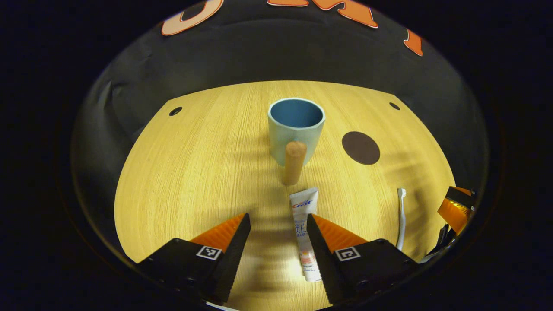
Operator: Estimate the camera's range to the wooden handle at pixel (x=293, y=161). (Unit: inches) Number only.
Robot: 6.0
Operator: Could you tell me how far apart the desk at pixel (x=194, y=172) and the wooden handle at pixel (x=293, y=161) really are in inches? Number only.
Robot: 7.4
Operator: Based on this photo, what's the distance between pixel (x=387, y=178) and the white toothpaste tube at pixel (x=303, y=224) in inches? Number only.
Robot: 7.8
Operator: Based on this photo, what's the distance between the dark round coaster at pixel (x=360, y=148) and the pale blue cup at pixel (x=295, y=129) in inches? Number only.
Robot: 7.1
